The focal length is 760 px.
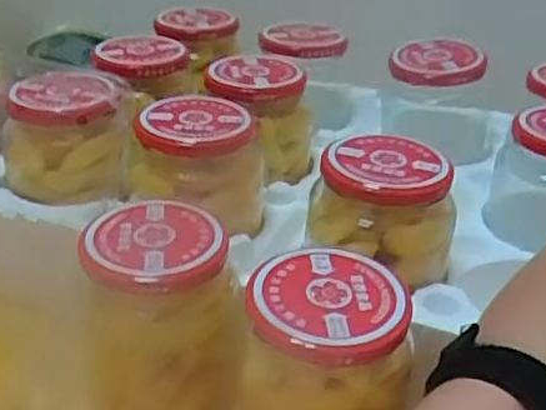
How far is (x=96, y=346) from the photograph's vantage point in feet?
1.17

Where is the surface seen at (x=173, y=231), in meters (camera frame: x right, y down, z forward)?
(-0.049, 0.013, 0.369)

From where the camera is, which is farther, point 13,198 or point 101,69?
point 101,69

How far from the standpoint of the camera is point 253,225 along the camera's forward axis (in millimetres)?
467

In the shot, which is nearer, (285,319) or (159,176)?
(285,319)

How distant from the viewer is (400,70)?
0.56 m

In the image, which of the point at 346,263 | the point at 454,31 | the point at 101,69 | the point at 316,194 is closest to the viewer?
the point at 346,263

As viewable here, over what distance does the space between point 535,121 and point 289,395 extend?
256 millimetres

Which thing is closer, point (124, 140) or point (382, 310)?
point (382, 310)

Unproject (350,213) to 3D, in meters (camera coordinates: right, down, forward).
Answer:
(0.041, 0.004, 0.407)

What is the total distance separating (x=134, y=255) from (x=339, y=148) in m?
0.14

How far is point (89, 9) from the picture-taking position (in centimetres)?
74.0

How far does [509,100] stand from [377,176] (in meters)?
0.40

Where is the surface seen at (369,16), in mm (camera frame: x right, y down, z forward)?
(76, -148, 600)

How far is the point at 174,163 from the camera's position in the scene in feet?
1.43

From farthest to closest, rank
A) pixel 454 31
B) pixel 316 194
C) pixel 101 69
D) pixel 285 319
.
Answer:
pixel 454 31 > pixel 101 69 > pixel 316 194 > pixel 285 319

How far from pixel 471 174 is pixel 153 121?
245mm

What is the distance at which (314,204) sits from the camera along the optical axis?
439 millimetres

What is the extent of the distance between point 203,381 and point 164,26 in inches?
13.77

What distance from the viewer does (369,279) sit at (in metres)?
0.34

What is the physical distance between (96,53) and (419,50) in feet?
0.79

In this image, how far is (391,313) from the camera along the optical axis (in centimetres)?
32.1

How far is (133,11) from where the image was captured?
0.72m
